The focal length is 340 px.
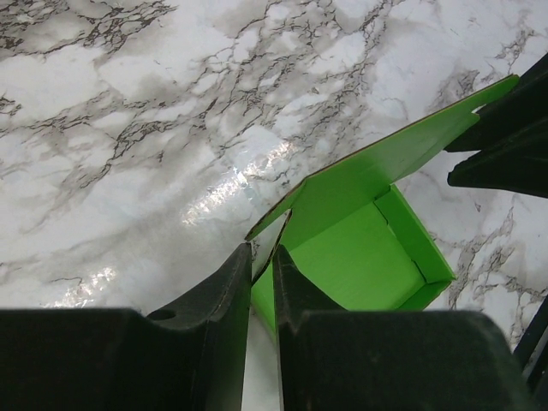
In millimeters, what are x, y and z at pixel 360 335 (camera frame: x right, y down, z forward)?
(8, 12, 32)

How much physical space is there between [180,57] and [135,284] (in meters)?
0.153

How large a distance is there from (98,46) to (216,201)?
0.405ft

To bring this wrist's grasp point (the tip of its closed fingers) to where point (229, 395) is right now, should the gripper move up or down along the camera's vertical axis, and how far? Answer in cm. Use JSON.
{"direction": "down", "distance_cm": 2.8}

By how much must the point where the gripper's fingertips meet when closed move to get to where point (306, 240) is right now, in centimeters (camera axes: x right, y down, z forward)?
(2.7, 0.2, 7.7)

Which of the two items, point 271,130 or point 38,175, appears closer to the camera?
point 38,175

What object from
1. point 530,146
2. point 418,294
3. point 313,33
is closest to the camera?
point 530,146

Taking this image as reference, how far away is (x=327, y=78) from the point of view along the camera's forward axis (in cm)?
27.3

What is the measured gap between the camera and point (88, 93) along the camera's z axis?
0.202 metres

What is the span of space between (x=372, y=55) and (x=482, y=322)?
311mm

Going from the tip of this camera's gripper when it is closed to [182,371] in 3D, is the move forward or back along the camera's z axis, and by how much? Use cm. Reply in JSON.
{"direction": "back", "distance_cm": 9.5}

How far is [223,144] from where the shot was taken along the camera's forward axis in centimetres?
22.7

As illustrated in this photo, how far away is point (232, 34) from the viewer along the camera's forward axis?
0.249 meters

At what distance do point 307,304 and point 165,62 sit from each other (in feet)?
0.675

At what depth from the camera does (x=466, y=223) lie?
0.965 ft

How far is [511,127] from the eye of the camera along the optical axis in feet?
0.639

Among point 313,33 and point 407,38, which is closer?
point 313,33

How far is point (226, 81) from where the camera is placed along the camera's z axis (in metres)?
0.238

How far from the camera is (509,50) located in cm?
38.1

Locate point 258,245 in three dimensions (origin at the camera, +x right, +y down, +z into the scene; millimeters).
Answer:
(-12, 23, 219)

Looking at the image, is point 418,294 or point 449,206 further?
point 449,206

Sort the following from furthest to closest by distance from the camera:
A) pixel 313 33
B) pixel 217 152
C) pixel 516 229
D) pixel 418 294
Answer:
pixel 516 229 → pixel 313 33 → pixel 418 294 → pixel 217 152

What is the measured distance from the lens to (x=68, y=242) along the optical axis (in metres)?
0.181

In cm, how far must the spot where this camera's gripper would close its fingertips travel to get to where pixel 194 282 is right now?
7.1

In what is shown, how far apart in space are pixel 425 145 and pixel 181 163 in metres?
0.144

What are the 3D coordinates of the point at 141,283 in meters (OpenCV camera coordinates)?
(-0.077, 0.042, 0.190)

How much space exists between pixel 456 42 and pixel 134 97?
12.93 inches
